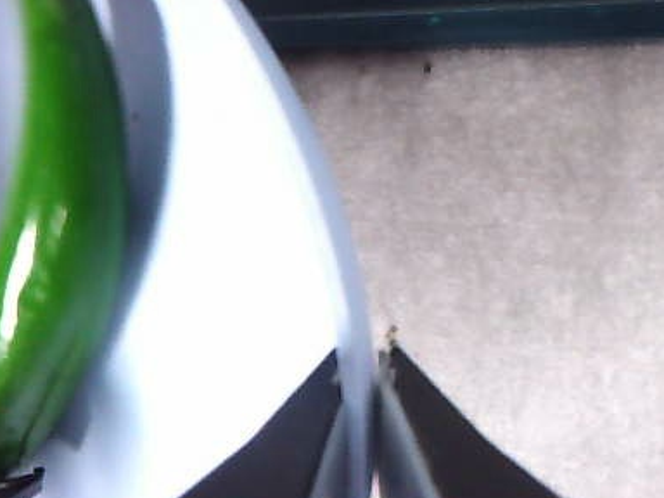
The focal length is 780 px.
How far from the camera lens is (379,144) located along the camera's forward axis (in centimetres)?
25.6

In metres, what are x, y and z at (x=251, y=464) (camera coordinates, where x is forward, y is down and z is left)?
(0.092, 0.025, 0.009)

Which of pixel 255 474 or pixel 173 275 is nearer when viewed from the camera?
pixel 255 474

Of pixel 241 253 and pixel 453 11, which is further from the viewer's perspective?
pixel 453 11

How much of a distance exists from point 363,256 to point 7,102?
0.124 m

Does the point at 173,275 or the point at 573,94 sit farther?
the point at 573,94

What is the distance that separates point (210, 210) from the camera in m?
0.154

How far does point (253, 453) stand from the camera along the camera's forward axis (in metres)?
0.094

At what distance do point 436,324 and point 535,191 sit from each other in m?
0.055

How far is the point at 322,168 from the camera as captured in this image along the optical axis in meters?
0.113

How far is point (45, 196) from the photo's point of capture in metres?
0.159

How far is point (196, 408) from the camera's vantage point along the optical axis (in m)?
0.169

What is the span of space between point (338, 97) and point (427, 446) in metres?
0.183

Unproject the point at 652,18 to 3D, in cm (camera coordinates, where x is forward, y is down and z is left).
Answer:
(20.3, -6.2, -8.6)

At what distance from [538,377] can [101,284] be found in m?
0.135

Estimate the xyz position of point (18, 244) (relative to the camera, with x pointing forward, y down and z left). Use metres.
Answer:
(0.163, -0.001, 0.064)

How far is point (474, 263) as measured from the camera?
0.801 ft

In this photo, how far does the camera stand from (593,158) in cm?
22.0

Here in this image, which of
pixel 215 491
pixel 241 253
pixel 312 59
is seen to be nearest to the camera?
pixel 215 491

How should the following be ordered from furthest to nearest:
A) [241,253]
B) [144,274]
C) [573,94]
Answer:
1. [573,94]
2. [144,274]
3. [241,253]

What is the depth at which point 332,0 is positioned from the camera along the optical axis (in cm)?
25.5
